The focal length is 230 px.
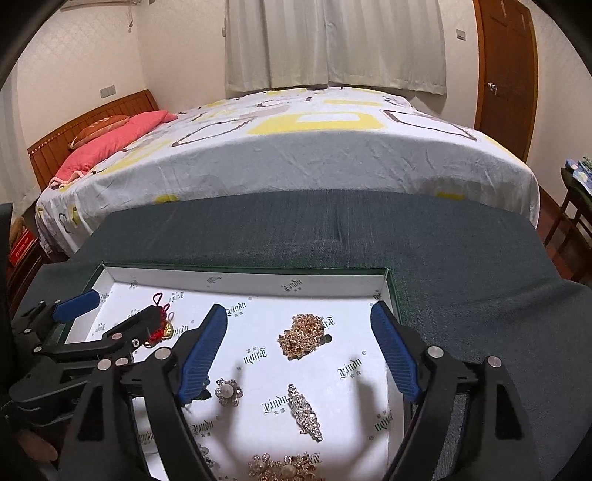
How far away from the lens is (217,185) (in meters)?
0.396

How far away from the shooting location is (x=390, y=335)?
8.9 cm

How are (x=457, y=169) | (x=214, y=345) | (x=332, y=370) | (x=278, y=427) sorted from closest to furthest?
(x=214, y=345)
(x=278, y=427)
(x=332, y=370)
(x=457, y=169)

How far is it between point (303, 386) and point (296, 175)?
12.40 inches

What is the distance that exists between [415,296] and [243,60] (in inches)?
71.59

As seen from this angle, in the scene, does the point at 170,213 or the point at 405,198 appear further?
the point at 170,213

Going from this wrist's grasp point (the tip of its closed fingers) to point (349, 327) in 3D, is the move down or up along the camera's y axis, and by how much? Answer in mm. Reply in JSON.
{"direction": "down", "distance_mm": 25}

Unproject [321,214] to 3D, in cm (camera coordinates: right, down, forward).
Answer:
(3.0, -4.6, 30.8)

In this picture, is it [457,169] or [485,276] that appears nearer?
[485,276]

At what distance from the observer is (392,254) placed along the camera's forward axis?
0.764 feet

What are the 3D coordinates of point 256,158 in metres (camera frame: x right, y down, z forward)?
(-0.073, -0.155, 0.364)

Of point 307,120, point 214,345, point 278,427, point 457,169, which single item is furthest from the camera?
point 307,120

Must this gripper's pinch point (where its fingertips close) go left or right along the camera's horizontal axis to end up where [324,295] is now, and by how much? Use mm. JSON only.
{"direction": "right", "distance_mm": 20}

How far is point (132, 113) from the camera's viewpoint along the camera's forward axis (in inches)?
49.85

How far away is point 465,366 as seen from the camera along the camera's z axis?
0.061 m

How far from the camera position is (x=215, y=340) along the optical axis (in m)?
0.097

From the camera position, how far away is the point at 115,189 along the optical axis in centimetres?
44.7

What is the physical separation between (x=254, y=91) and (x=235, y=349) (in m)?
1.789

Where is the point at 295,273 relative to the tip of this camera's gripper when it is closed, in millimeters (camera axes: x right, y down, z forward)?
(-4, -17, 47)

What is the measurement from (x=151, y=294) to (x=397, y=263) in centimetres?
26.6

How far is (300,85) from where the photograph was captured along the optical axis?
1.307 metres

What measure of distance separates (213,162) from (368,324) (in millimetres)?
374

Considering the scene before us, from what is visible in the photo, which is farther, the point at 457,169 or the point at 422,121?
the point at 422,121

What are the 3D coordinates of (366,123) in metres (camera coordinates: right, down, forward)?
(0.124, -0.230, 0.360)

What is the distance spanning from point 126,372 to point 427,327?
201mm

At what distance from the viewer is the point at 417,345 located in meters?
0.078

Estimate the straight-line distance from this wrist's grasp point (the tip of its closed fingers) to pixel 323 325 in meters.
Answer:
0.051
